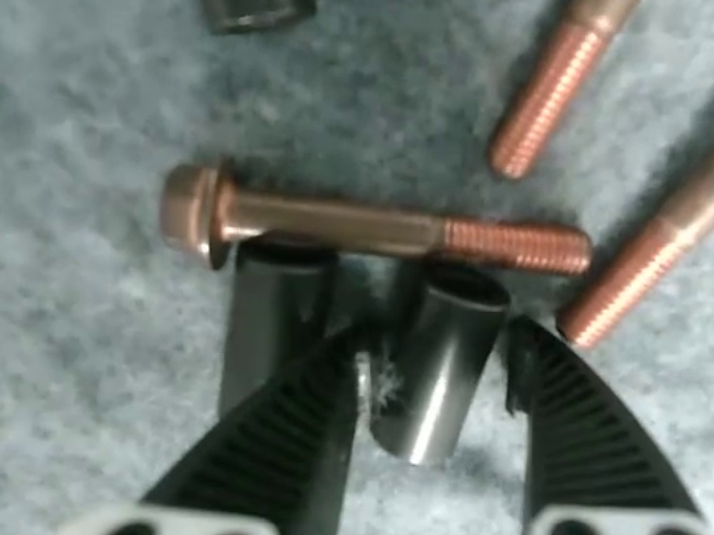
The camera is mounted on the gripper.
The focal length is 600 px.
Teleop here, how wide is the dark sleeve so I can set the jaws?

0.6 inches

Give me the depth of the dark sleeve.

4.1 inches

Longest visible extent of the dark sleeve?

1.5 inches

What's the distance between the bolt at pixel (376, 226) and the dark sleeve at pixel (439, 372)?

1.1 inches

